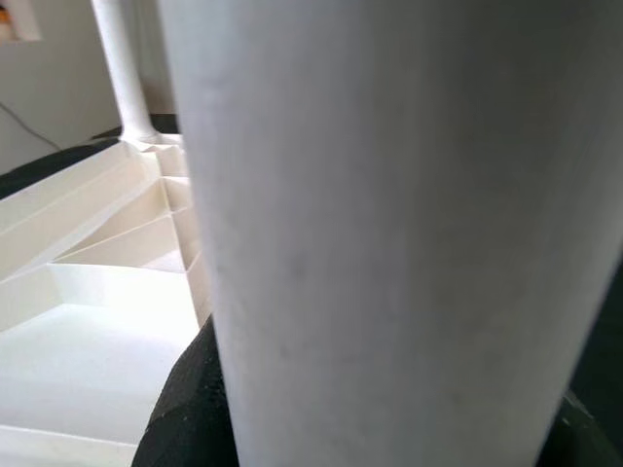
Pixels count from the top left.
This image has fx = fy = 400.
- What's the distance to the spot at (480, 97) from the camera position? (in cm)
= 4.0
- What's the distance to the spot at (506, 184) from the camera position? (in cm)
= 4.4
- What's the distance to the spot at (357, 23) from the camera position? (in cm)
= 3.9
